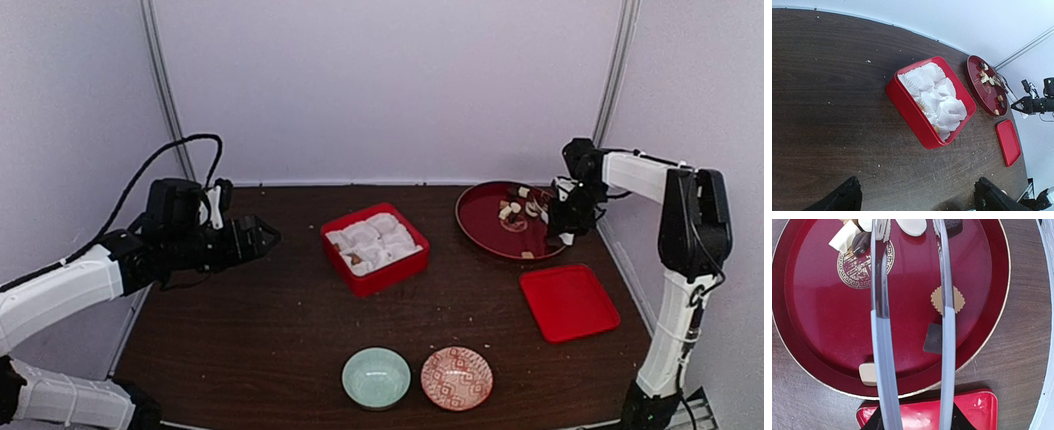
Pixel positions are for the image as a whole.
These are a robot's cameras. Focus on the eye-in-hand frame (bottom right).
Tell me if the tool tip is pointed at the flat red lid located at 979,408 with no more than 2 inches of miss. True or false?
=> False.
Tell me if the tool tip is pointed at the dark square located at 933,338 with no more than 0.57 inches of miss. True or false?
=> False.
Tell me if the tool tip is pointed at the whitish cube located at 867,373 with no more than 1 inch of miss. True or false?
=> False.
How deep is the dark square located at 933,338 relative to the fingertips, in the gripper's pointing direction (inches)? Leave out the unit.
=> 2.2
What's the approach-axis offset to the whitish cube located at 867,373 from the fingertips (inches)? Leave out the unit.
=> 2.1
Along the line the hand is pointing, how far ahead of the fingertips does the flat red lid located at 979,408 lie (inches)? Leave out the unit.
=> 1.6
